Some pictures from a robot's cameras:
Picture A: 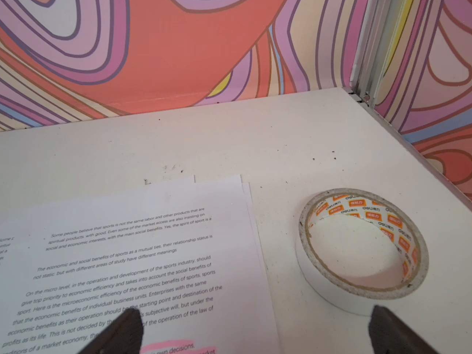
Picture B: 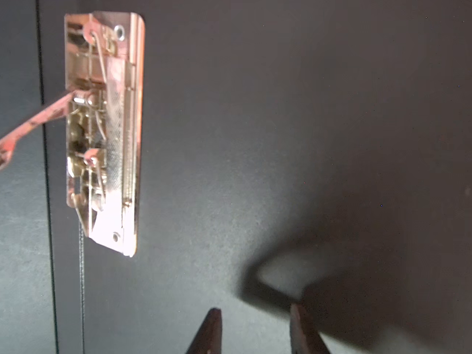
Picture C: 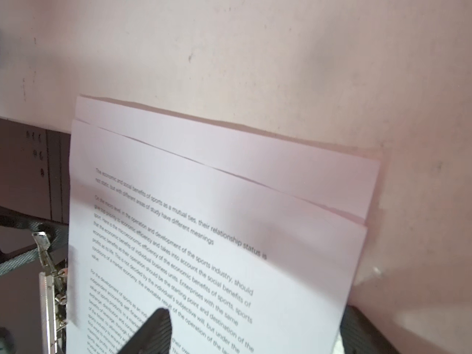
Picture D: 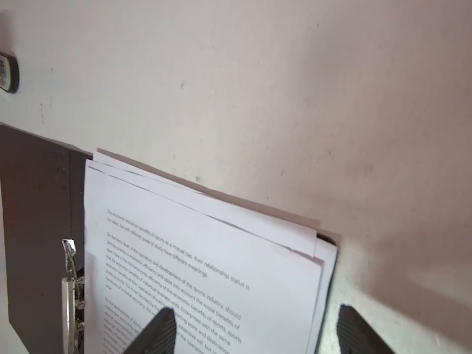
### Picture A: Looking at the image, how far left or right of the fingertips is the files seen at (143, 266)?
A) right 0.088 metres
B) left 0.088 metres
B)

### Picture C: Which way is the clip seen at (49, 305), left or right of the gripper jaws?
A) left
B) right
A)

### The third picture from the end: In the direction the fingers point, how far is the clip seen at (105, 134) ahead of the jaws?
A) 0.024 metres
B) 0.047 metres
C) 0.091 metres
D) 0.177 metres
B)

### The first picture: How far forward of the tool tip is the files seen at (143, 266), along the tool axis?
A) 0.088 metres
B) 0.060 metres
A)

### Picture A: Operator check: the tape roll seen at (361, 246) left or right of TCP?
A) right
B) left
A)

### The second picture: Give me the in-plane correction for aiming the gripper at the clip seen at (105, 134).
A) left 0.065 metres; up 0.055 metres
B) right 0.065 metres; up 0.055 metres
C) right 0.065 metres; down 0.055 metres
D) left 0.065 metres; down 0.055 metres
A)

